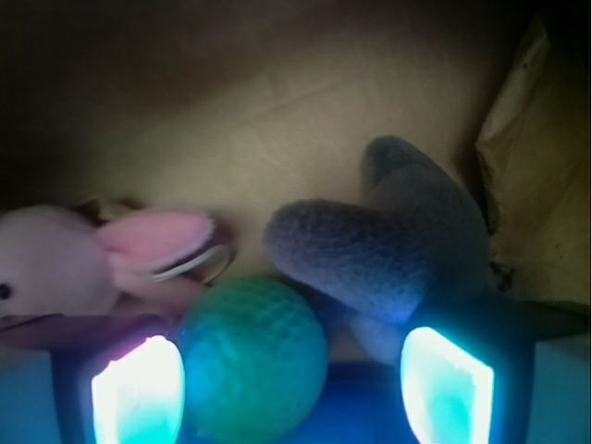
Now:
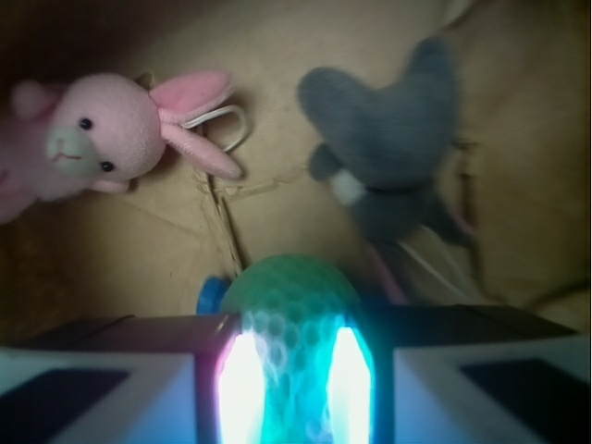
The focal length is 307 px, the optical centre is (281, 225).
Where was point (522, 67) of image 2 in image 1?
[569, 171]
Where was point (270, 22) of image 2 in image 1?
[255, 124]
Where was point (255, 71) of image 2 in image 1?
[238, 185]
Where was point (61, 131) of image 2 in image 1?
out of view
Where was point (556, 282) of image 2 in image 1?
out of view
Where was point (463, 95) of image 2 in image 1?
[502, 211]
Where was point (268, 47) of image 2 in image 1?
[254, 155]
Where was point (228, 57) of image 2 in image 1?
[204, 168]
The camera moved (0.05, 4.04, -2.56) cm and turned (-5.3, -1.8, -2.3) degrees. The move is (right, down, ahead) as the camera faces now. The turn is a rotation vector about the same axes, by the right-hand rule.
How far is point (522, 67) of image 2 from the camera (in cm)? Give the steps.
Same point in image 1: (569, 171)
Lens distortion: too large to triangulate
Depth by eye ≈ 10.8 cm
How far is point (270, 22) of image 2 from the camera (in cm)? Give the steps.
Same point in image 1: (255, 124)
Lens distortion: too large to triangulate
Depth by eye ≈ 11.8 cm
